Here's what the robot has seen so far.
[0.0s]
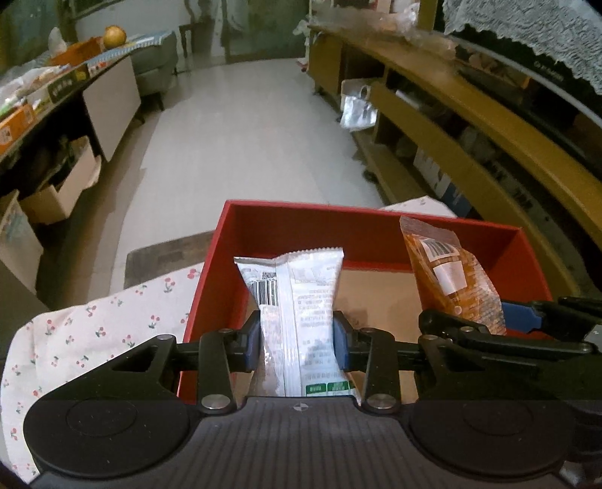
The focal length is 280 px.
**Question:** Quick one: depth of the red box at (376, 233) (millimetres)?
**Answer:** 236 millimeters

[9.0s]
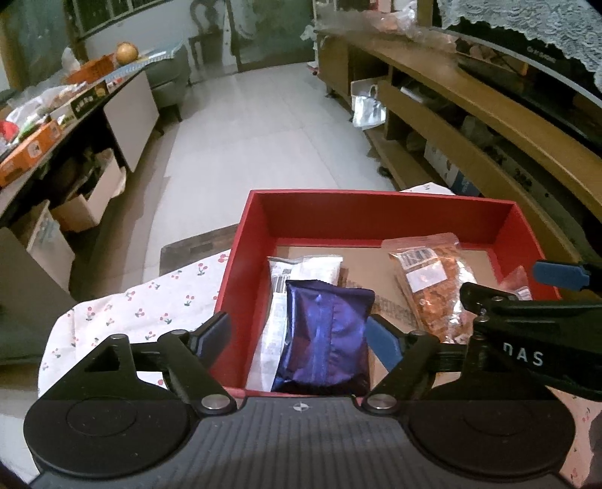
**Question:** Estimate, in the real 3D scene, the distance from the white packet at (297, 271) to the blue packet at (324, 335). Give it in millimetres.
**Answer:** 70 millimeters

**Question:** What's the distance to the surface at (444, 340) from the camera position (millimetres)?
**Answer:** 201 millimeters

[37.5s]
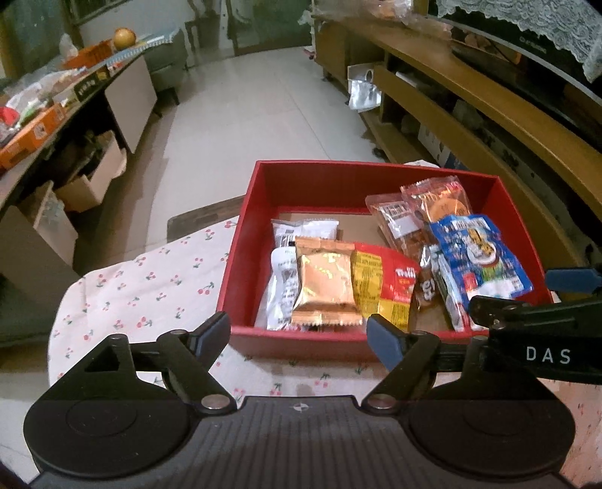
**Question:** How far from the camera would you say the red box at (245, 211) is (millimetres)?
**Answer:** 240 millimeters

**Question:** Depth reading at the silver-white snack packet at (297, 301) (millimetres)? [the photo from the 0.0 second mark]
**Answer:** 138 millimeters

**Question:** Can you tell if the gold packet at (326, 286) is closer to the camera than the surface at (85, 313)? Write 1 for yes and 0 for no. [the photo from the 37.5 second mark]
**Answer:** 1

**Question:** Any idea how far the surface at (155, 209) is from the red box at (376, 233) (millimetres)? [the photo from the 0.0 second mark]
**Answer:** 705 millimeters

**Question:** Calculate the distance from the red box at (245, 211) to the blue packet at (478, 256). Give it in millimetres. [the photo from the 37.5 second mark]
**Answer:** 200 millimeters

